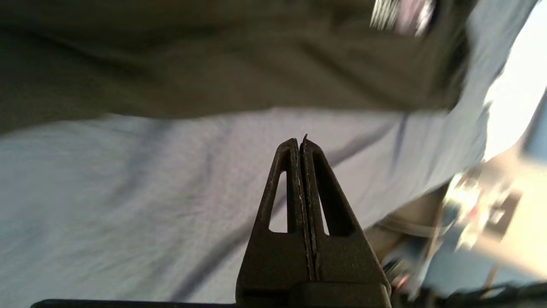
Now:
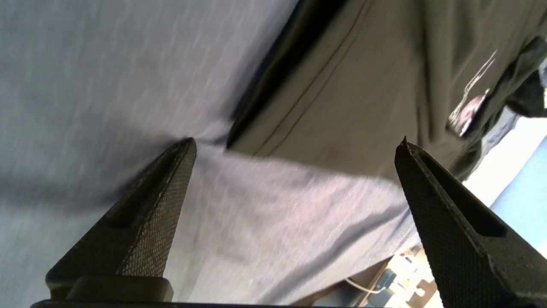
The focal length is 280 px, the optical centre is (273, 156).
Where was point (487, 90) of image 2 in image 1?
out of view
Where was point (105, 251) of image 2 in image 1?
on the gripper
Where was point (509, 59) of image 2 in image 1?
out of view
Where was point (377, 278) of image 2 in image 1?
[438, 218]
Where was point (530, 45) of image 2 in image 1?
out of view
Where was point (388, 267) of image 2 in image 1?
[446, 202]
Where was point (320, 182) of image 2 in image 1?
[150, 147]
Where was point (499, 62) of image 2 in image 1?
out of view
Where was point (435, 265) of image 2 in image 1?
on the gripper
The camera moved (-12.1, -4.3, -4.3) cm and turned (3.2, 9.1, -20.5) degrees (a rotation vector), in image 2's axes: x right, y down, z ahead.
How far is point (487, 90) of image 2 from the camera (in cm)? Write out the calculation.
Match in image 1: out of view, so can't triangulate
Estimated depth ~ 40.1 cm
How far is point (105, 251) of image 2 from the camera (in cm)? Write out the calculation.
Match in image 1: it moves with the camera, so can't triangulate
Estimated depth ~ 6.5 cm
